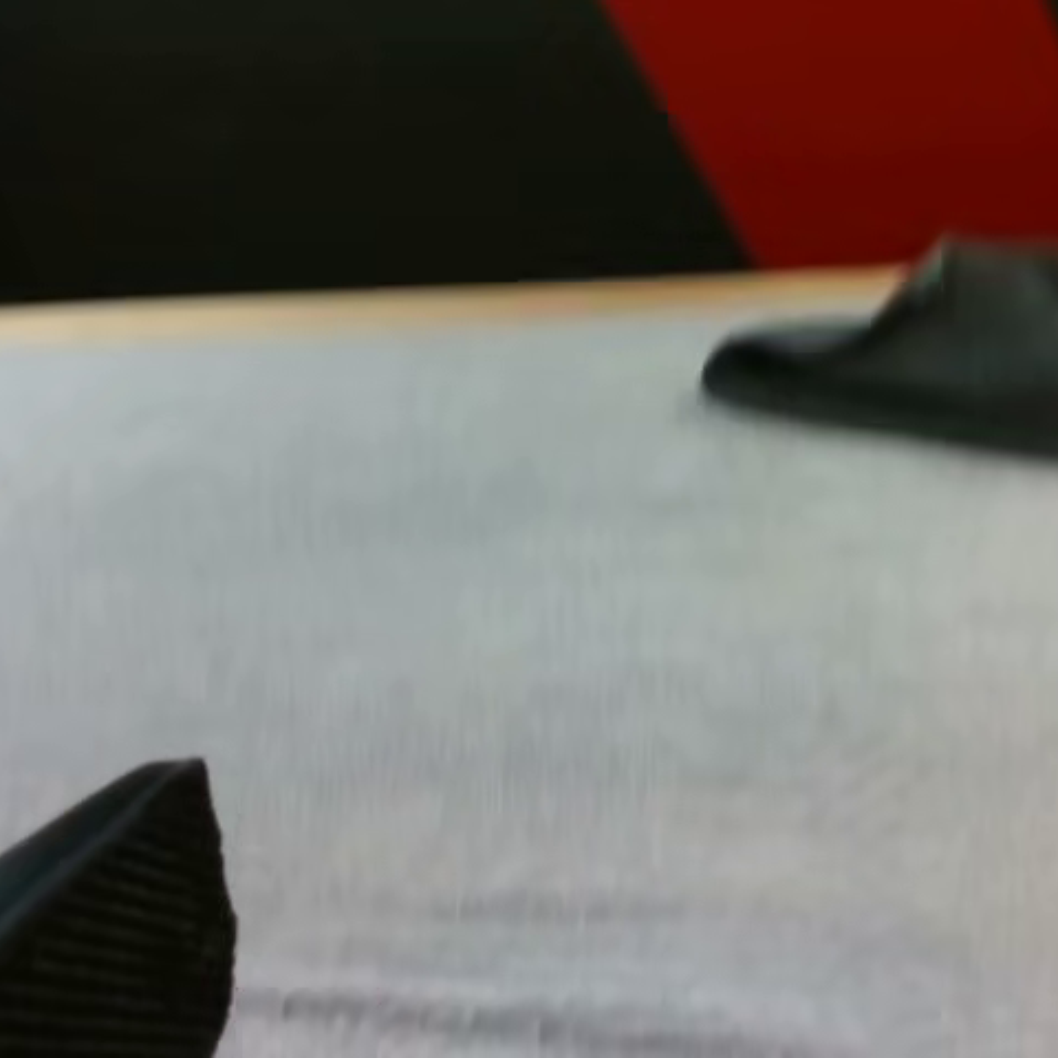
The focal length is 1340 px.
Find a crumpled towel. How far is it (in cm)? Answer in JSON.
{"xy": [990, 364], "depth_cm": 59.8}
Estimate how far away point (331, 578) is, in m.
0.61
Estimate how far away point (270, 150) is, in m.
1.15
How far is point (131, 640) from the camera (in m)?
0.60
